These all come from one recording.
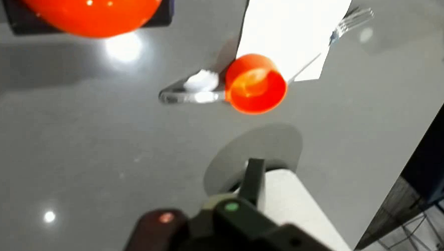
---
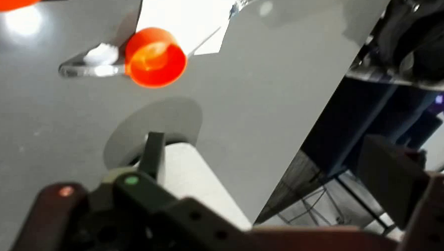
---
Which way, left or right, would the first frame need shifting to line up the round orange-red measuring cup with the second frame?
Left.
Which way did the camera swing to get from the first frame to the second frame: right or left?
Right.
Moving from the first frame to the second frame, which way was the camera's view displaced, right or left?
Right.
